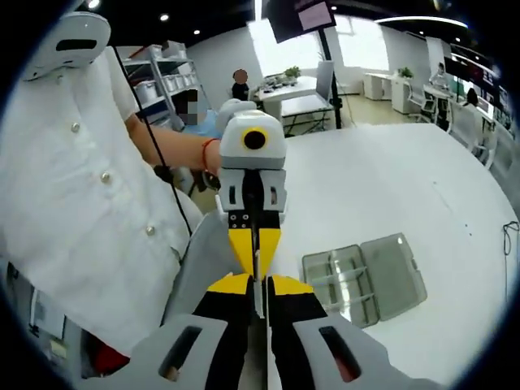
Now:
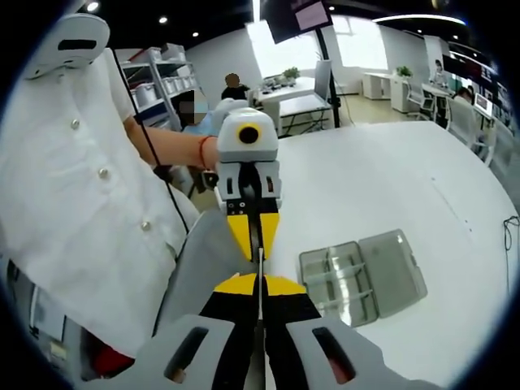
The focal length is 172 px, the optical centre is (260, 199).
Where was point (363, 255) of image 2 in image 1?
[365, 258]
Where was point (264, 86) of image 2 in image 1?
[265, 85]
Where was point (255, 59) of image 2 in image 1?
[256, 58]
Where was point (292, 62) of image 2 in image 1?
[293, 61]
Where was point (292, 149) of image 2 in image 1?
[294, 150]
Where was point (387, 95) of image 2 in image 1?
[388, 96]
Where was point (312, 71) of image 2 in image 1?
[313, 71]
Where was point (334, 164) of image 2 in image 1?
[336, 166]
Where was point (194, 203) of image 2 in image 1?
[196, 203]
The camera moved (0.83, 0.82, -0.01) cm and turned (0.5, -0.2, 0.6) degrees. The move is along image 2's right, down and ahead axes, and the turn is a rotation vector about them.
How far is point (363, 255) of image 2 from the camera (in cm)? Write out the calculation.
Same point in image 1: (365, 258)
Lens distortion: too large to triangulate
Depth by eye ≈ 26.3 cm
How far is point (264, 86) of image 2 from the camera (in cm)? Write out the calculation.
Same point in image 1: (265, 85)
Lens distortion: too large to triangulate
Depth by eye ≈ 268.2 cm
